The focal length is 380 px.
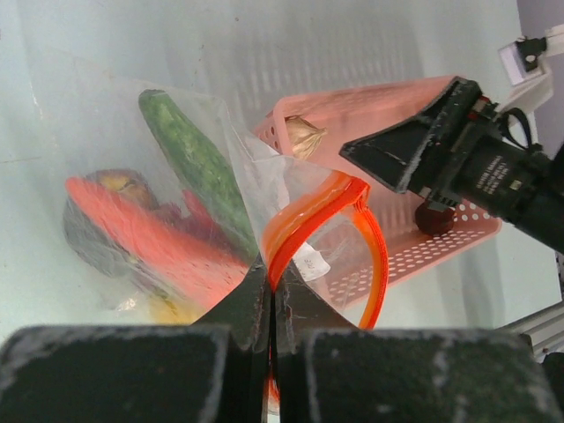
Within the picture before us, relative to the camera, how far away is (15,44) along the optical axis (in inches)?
12.72

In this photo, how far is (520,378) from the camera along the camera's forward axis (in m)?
0.03

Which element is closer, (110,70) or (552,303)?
(110,70)

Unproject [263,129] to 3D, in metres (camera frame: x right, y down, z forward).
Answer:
(-0.020, -0.087, 0.406)

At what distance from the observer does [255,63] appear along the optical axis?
17.03 inches

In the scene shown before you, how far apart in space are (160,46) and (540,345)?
2.435ft

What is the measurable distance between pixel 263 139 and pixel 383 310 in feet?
0.89

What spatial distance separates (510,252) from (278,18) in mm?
523

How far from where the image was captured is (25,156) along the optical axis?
1.052 feet

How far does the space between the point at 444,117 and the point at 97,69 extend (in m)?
0.31

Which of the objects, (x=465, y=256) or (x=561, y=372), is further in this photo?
(x=465, y=256)

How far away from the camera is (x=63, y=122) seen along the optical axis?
13.24 inches

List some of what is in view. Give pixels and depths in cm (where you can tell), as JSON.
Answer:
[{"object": "orange-red zipper", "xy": [316, 207]}, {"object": "pod", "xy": [194, 164]}, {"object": "bag", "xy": [79, 114], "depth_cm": 34.3}]

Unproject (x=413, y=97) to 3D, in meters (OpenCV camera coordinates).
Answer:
(0.174, -0.151, 0.501)

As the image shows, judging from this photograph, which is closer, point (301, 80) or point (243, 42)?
point (243, 42)

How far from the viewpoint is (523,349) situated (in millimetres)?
34

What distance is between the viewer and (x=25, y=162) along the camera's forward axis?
12.59 inches

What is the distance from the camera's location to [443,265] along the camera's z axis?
554 mm
